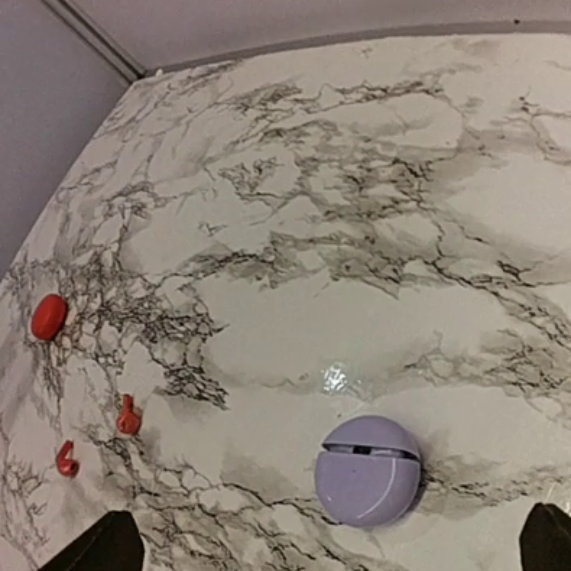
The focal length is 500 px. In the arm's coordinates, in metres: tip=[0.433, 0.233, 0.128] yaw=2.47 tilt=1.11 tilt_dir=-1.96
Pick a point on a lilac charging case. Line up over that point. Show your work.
Lilac charging case: at (367, 467)
Where the gripper would land: (473, 553)
Offset right in the picture ~ -0.037 m
Offset up in the picture ~ 0.040 m
Picture right, in the arm's axes = (cos(yaw), sin(yaw)) = (cos(2.47), sin(2.47)) = (-0.783, 0.622)
Picture up, in the arm's axes = (-sin(yaw), cos(yaw)) = (-0.622, -0.783)
Move = offset right * picture right + offset up * picture up = -0.037 * (-0.783, 0.622) + 0.040 * (-0.622, -0.783) = (0.004, -0.054) m
Goal = tip + move = (0.433, 0.233) + (0.004, -0.054) = (0.437, 0.179) m
Distance to move = sqrt(0.004**2 + (-0.054)**2) = 0.054 m
Lined up before moving (within 0.02 m)? 0.054 >= 0.02, so no
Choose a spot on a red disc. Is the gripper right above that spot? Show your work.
Red disc: at (49, 315)
Where the gripper would land: (473, 553)
Offset right in the picture ~ -0.373 m
Offset up in the picture ~ 0.214 m
Picture right, in the arm's axes = (cos(yaw), sin(yaw)) = (cos(2.47), sin(2.47)) = (-0.783, 0.622)
Picture up, in the arm's axes = (-sin(yaw), cos(yaw)) = (-0.622, -0.783)
Move = offset right * picture right + offset up * picture up = -0.373 * (-0.783, 0.622) + 0.214 * (-0.622, -0.783) = (0.159, -0.400) m
Goal = tip + move = (0.433, 0.233) + (0.159, -0.400) = (0.592, -0.167) m
Distance to move = sqrt(0.159**2 + (-0.400)**2) = 0.430 m
Lined up (within 0.02 m)? 0.430 >= 0.02, so no
